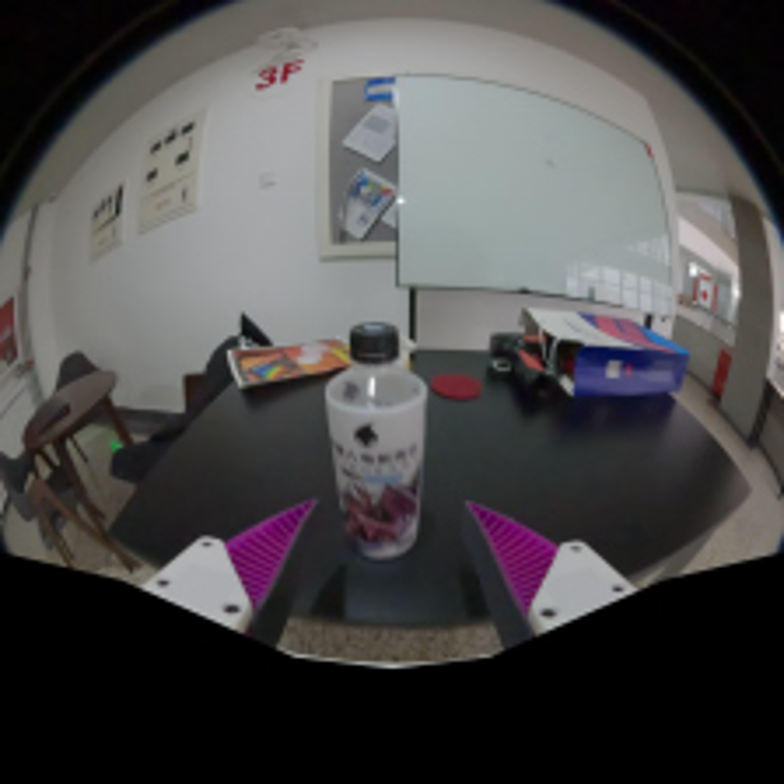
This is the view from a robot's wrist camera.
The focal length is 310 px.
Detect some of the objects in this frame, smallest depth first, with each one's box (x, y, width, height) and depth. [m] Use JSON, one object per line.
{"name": "plastic bottle", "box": [326, 322, 101, 238], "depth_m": 0.172}
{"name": "blue cardboard box", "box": [518, 308, 172, 88], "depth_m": 0.480}
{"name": "red round coaster", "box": [430, 374, 53, 25], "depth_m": 0.528}

